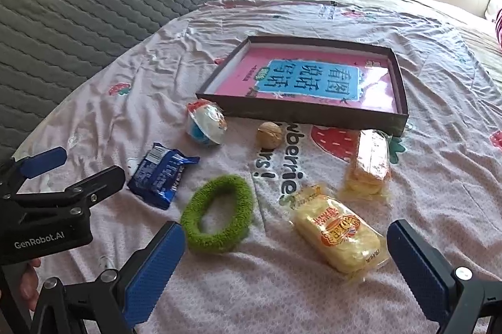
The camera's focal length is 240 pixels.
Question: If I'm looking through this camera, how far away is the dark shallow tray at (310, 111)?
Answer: Somewhere near 31.4 centimetres.

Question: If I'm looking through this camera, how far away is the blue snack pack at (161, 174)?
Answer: Somewhere near 24.0 centimetres.

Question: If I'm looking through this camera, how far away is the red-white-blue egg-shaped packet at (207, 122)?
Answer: Somewhere near 28.0 centimetres.

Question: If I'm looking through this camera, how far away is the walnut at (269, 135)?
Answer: Somewhere near 28.7 centimetres.

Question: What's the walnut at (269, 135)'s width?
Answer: About 3.3 centimetres, judging by the image.

